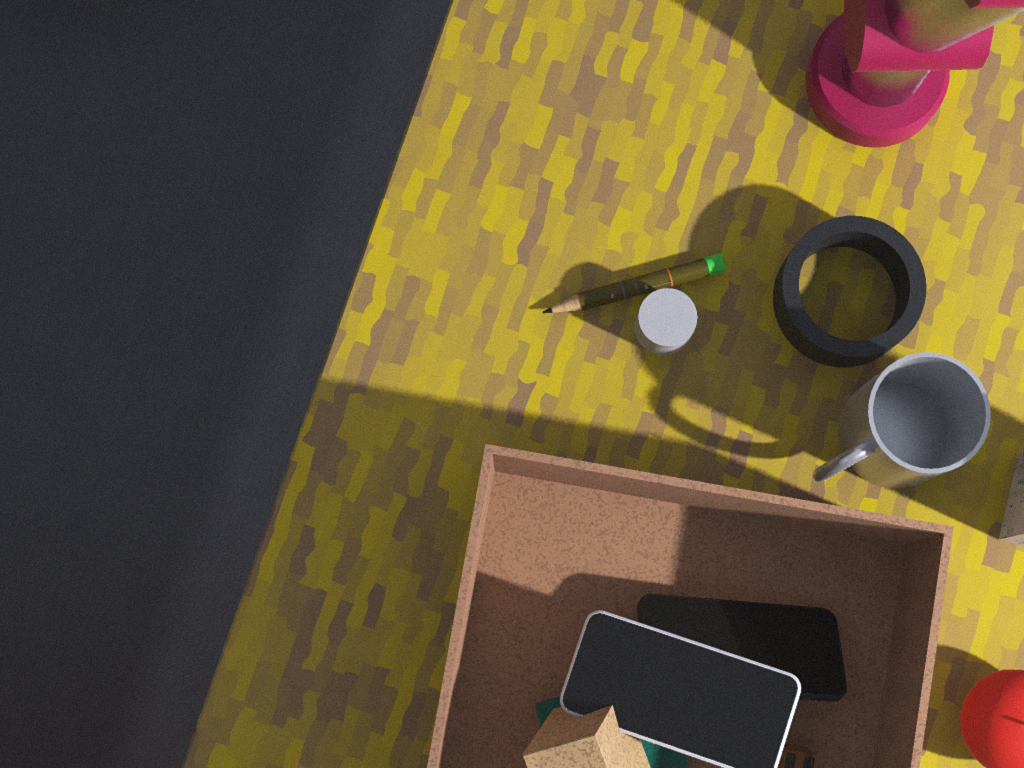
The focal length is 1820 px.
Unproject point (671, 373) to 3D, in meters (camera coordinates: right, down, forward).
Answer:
(0.112, -0.007, 1.282)

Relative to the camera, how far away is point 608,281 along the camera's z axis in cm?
129.2

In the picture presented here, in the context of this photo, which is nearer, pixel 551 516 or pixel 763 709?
pixel 763 709

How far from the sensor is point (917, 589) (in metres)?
1.195

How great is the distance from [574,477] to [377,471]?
0.149 m

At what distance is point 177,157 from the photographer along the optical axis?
2092mm

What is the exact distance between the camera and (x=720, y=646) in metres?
1.212

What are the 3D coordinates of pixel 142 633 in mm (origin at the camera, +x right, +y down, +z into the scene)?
(-409, 276, 2015)

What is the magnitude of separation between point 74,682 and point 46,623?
0.238 feet

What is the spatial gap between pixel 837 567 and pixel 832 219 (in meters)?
0.240

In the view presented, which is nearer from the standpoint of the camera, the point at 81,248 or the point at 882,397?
the point at 882,397

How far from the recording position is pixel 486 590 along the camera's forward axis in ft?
4.127

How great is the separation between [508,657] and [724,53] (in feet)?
1.507

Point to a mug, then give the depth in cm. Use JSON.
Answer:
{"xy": [911, 422], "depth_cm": 127.3}

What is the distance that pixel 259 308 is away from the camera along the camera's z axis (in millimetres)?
2067

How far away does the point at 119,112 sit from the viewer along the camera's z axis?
210.0 cm

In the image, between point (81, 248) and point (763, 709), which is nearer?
point (763, 709)

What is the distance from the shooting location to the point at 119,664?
2010 mm

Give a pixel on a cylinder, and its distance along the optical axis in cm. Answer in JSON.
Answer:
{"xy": [665, 321], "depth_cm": 124.7}
